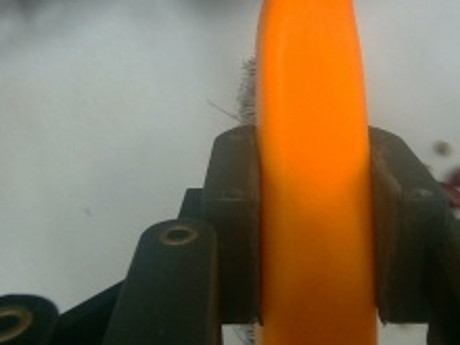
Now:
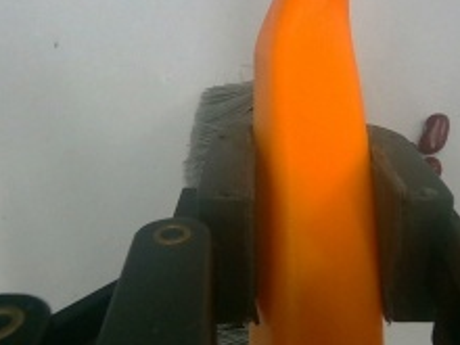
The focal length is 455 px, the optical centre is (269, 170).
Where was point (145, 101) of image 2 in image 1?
out of view
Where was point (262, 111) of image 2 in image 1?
moved
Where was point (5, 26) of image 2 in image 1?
hidden
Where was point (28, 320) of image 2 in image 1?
on the gripper
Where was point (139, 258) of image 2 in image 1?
on the gripper
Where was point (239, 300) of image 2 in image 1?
on the gripper
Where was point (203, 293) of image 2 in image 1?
on the gripper
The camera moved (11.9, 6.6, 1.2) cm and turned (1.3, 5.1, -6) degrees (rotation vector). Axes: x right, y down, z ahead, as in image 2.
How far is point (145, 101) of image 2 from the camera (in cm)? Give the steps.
Same point in image 1: out of view, so can't triangulate
Depth by eye ~ 16.2 cm
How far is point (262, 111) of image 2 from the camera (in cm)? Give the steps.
Same point in image 1: it moved, so can't triangulate
Depth by eye ~ 9.8 cm
